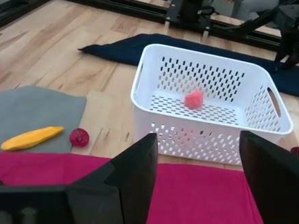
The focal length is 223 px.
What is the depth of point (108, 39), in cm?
48.7
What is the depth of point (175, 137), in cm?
26.1
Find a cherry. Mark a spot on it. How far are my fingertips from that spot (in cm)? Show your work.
Where the fingertips would meet: at (197, 141), depth ≈ 11.0 cm
Cherry: at (79, 137), depth ≈ 27.4 cm
Forward = object depth - fingertip depth = 27.4 - 11.0 = 16.4 cm
Right of the fingertips ≈ -13.1 cm
Down from the fingertips ≈ 2.3 cm
Distance = sqrt(forward^2 + right^2 + down^2) = sqrt(16.4^2 + (-13.1)^2 + 2.3^2) = 21.1 cm
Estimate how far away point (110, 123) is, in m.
0.315
